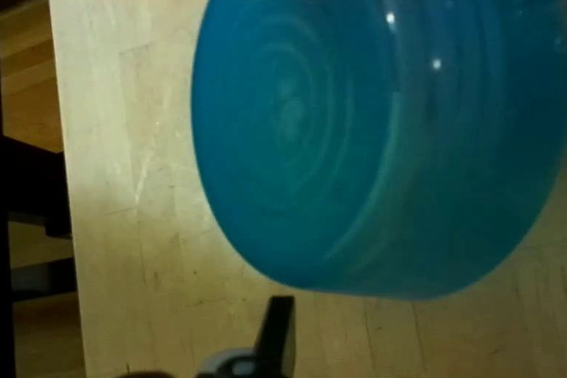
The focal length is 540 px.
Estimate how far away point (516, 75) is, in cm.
11.6
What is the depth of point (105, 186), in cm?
29.8
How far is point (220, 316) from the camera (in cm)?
27.1
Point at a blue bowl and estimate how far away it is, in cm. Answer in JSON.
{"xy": [381, 100], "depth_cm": 11.2}
